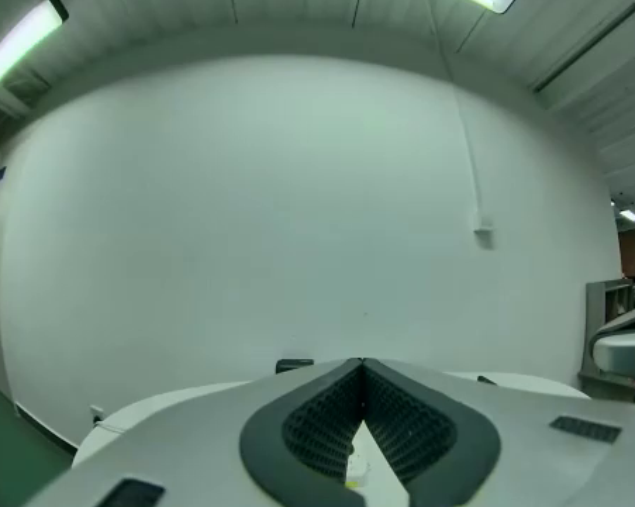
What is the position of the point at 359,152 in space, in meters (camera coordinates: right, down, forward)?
(0.159, -0.409, 0.799)

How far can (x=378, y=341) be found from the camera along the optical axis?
27.14 inches

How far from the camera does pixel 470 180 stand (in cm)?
78.6

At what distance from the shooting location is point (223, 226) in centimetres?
75.8

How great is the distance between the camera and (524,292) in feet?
2.35

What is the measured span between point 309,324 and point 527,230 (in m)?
1.15

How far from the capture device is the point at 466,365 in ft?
2.19

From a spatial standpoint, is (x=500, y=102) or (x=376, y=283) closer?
(x=376, y=283)

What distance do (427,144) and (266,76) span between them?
830 millimetres

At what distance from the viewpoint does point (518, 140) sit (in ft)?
2.75

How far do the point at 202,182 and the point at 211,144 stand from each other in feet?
0.57

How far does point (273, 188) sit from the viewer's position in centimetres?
77.7

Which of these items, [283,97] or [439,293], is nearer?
[439,293]

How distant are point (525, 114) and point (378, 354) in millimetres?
1821

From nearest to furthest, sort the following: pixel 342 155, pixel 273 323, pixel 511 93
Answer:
pixel 273 323 → pixel 342 155 → pixel 511 93

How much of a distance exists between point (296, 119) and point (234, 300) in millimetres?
752

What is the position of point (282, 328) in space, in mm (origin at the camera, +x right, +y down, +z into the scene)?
(-123, 251, 703)

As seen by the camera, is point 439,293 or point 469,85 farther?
point 469,85

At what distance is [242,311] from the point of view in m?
0.71

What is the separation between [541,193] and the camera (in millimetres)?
791

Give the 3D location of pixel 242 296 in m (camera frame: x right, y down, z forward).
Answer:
(-0.256, 0.144, 0.721)

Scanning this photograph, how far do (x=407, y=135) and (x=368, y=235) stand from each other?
512mm

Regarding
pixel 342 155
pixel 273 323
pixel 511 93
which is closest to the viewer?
pixel 273 323
